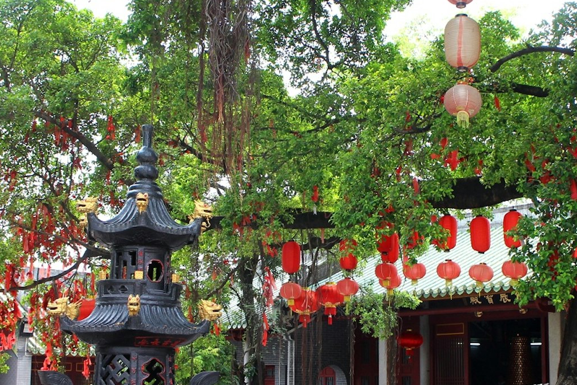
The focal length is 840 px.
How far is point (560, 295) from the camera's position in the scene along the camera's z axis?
23.1 ft

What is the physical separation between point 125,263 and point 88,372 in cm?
629

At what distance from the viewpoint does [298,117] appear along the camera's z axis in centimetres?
1015

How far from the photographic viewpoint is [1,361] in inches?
670

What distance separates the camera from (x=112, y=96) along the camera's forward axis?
35.9ft

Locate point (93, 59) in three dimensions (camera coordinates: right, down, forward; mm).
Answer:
(-2683, -1829, 11866)

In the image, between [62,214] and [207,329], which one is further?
[62,214]

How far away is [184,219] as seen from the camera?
1046 cm

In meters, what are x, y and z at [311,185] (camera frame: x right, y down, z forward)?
(0.24, -0.07, 8.62)

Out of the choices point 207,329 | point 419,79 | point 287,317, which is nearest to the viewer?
point 207,329

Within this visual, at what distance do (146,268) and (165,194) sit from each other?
4005 millimetres

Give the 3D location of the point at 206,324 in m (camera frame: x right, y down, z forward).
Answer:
(-0.67, 1.08, 6.93)

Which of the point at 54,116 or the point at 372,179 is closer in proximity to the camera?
the point at 372,179

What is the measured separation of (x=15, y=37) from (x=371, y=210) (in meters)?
6.12

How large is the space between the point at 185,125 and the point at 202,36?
123 inches

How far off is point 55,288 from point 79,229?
3.97 ft

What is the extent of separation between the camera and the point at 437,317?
17743mm

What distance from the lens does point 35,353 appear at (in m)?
19.3

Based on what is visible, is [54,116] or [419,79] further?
[54,116]

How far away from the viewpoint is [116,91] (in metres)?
11.2

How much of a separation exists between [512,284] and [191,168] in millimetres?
5202

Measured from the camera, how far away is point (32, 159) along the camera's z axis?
11.2 metres

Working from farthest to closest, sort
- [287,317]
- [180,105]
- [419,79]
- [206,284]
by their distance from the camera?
1. [287,317]
2. [206,284]
3. [180,105]
4. [419,79]
